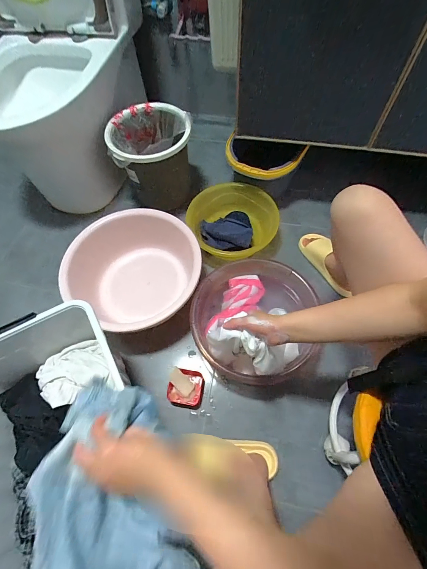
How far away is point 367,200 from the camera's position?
0.486m

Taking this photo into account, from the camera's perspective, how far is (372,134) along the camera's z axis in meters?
0.775

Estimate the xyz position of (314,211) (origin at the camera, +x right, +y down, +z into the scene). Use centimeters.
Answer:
(34.6, -25.0, 97.6)

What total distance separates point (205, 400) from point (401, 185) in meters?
0.941

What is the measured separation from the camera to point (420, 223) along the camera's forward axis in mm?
1012

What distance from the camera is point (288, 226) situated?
98.9cm

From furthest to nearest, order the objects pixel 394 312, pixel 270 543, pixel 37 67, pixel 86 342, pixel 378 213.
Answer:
pixel 37 67, pixel 86 342, pixel 378 213, pixel 394 312, pixel 270 543

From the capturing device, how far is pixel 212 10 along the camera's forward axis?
64.9 centimetres

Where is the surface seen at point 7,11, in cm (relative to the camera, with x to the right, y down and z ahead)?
(-61.2, -81.0, 84.5)

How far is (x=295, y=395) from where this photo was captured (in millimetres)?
754

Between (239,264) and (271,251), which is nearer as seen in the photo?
(239,264)

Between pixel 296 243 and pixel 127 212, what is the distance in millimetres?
571

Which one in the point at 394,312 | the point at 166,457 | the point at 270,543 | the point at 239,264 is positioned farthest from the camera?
the point at 239,264

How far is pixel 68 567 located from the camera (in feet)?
1.210

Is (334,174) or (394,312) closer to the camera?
(394,312)

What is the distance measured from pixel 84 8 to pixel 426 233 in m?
1.240

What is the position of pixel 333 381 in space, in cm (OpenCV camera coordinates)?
(31.3, 25.3, 74.2)

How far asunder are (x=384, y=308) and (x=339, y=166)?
0.689 m

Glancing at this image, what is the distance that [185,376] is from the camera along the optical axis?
777 millimetres

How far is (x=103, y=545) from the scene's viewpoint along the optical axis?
376 millimetres

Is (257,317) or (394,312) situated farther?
(257,317)

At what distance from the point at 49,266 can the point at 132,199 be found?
1.251 feet

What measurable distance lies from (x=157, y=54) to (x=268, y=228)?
2.990 ft
